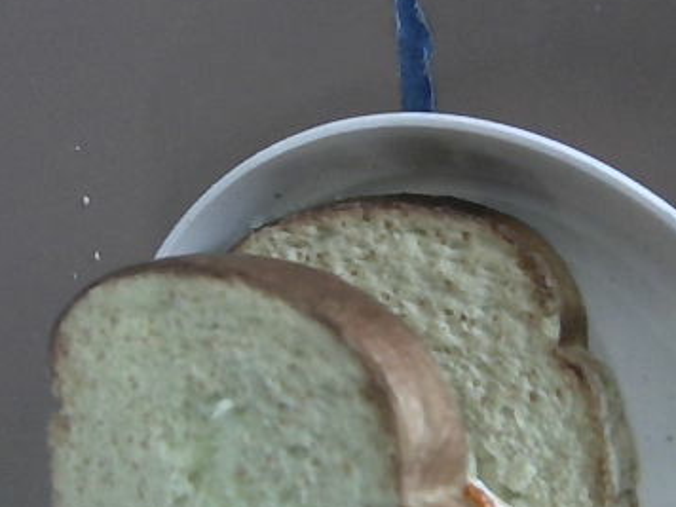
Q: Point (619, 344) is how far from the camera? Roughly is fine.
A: 21 centimeters.
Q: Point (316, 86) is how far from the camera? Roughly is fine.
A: 25 centimeters.
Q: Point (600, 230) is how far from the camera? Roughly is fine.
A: 21 centimeters.
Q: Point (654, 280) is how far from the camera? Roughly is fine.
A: 20 centimeters.
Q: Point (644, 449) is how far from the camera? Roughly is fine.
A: 20 centimeters.
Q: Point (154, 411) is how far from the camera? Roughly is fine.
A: 17 centimeters.
